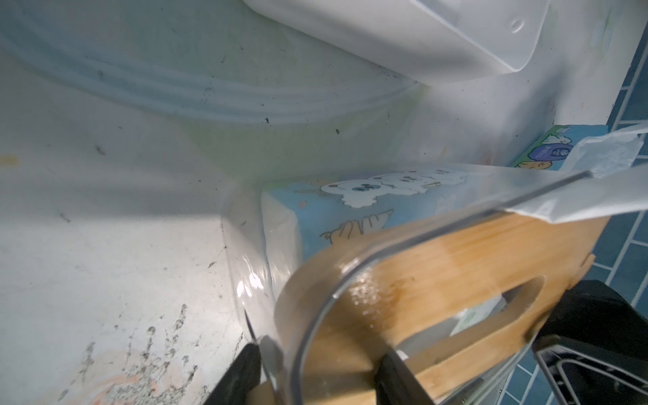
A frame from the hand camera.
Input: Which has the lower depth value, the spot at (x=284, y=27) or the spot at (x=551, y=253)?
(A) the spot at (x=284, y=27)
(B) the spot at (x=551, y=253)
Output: (B) the spot at (x=551, y=253)
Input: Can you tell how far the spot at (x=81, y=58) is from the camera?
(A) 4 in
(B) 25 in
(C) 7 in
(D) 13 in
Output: (A) 4 in
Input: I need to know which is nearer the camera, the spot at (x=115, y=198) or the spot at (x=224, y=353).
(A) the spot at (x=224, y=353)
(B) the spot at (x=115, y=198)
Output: (B) the spot at (x=115, y=198)
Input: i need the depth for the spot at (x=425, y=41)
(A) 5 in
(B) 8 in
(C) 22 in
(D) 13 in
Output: (A) 5 in
